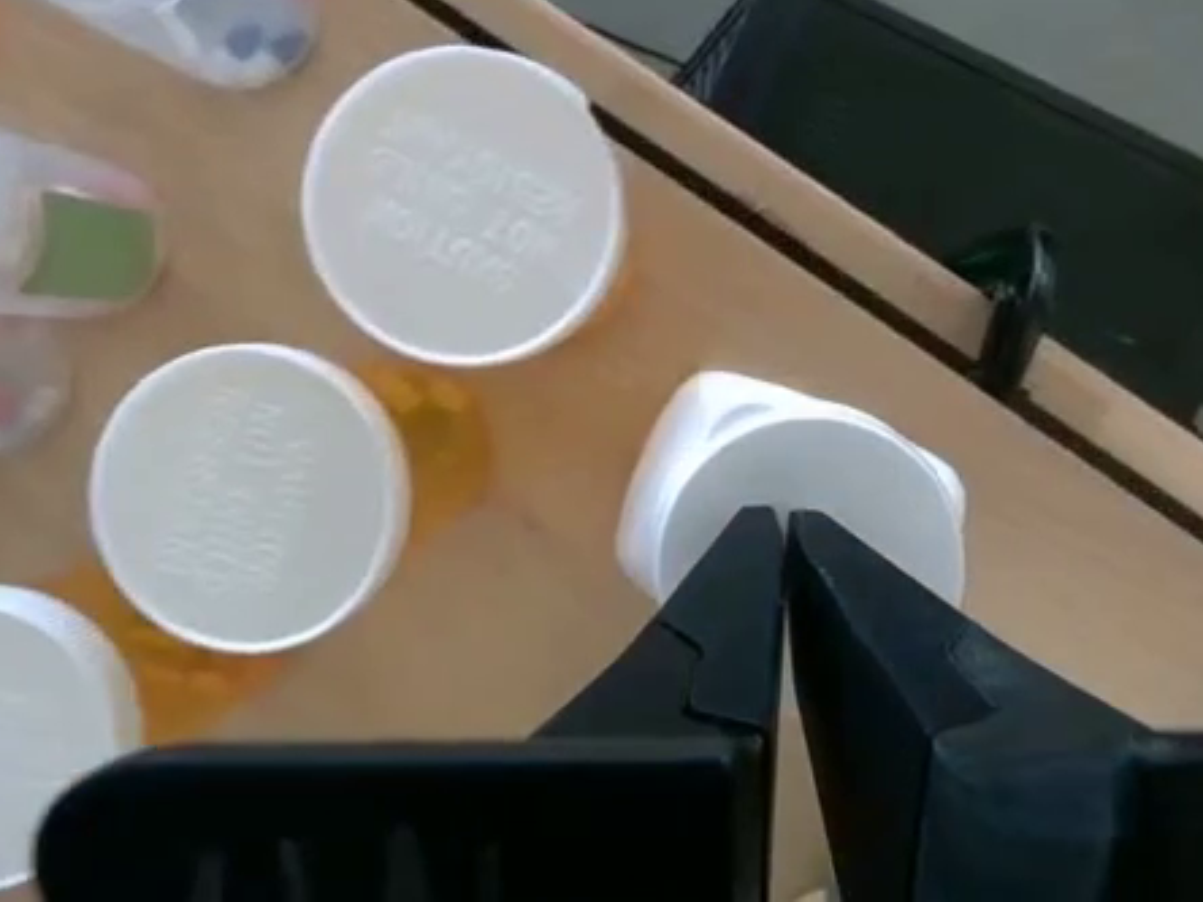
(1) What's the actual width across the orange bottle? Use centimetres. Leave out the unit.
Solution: 4.4
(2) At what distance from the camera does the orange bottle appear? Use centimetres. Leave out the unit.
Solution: 12.4
